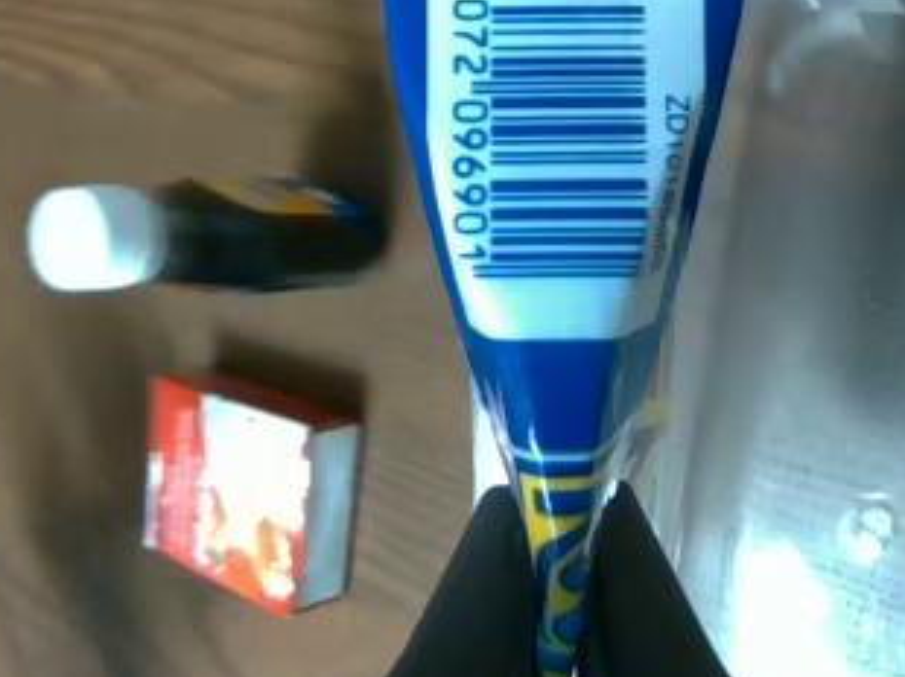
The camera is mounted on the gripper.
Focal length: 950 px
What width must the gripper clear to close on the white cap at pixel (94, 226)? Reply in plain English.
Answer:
The white cap at pixel (94, 226) is approximately 39 mm in width.
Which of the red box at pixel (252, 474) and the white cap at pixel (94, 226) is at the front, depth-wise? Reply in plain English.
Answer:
Of the red box at pixel (252, 474) and the white cap at pixel (94, 226), the lower depth value goes to the white cap.
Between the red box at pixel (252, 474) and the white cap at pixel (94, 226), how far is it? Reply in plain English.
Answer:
The direct distance between the white cap at pixel (94, 226) and the red box at pixel (252, 474) works out to 125 mm.
